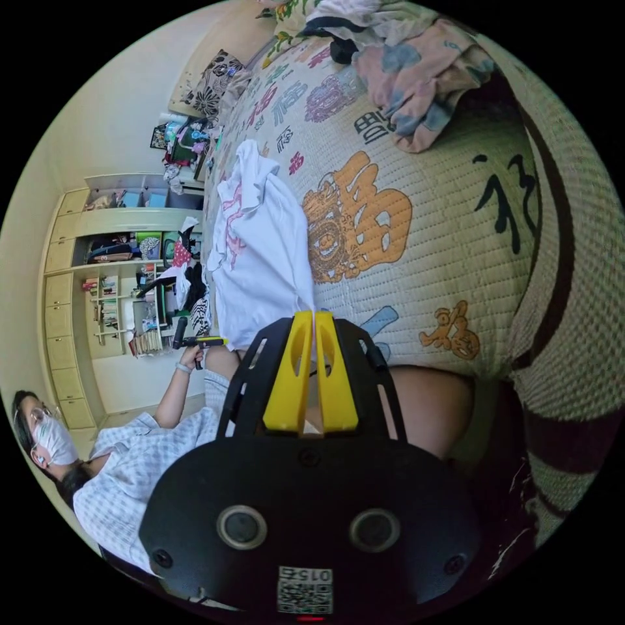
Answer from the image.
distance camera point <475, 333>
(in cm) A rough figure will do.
12 cm
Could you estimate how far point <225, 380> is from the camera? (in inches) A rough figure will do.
23 in
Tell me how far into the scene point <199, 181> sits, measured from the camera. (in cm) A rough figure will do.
151 cm
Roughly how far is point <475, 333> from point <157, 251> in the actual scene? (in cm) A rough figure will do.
309 cm
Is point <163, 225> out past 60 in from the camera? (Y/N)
Y
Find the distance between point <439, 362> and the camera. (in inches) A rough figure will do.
6 in
